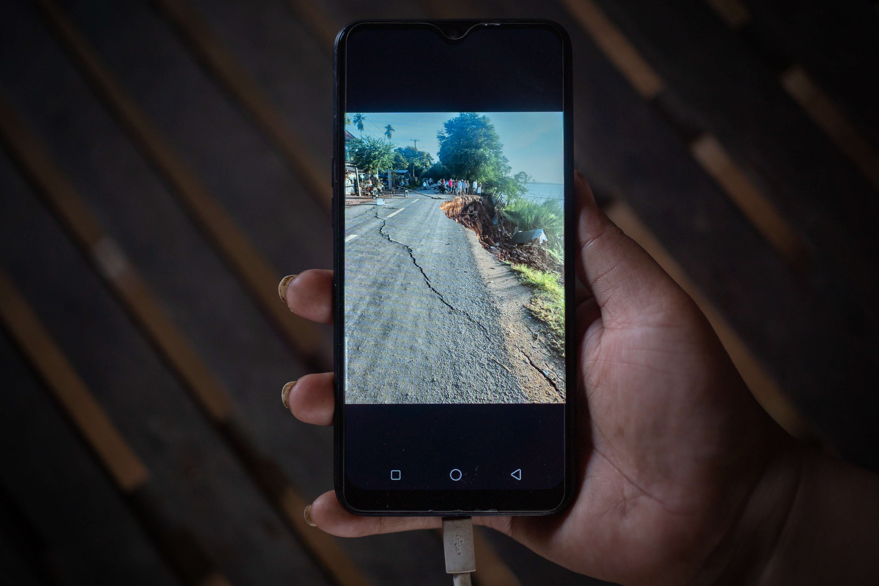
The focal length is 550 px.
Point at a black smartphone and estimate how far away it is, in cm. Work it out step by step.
Location: (453, 266)
Endpoints: (453, 20), (456, 512)
Size in pixels = √((456 - 453)² + (512 - 20)²) = 492 px
Physical size ≈ 16.2 cm
Depth = focal length × physical size / size in pixels = 550 × 16.2 / 492 = 18.1 cm
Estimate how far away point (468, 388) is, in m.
0.182
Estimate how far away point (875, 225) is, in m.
0.249
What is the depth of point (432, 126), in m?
0.181
